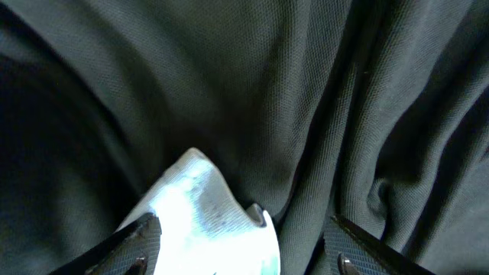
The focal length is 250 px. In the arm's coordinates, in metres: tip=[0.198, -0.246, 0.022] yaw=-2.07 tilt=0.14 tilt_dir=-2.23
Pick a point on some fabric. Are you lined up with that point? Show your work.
Fabric: pixel (323, 92)
Where the gripper would land: (238, 209)
Gap right in the picture ~ 0.038 m
Gap up in the picture ~ 0.045 m
Picture right, in the arm's axes = (cos(yaw), sin(yaw)) = (cos(-2.07), sin(-2.07)) = (-0.479, -0.878)
Picture up, in the arm's axes = (-sin(yaw), cos(yaw)) = (0.878, -0.479)
Move = gap right * picture right + gap up * picture up = 0.038 * (-0.479, -0.878) + 0.045 * (0.878, -0.479) = (0.021, -0.055) m
Target = tip + move = (0.198, -0.246) + (0.021, -0.055) = (0.219, -0.301) m
Length of the move = sqrt(0.021**2 + (-0.055)**2) = 0.059 m
Lined up (within 0.02 m)? 0.059 >= 0.02, so no
